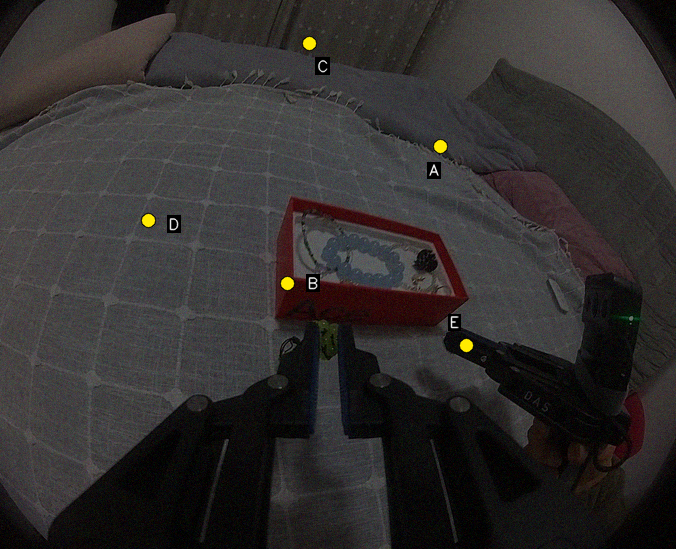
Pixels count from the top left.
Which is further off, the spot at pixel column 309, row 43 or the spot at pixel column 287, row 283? spot at pixel column 309, row 43
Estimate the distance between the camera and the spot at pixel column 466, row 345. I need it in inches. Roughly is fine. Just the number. 7
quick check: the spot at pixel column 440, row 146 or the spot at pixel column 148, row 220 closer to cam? spot at pixel column 148, row 220
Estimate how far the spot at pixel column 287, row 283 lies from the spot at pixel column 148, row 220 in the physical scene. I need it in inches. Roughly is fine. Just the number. 7
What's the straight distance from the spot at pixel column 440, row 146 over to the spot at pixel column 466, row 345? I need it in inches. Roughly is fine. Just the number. 29
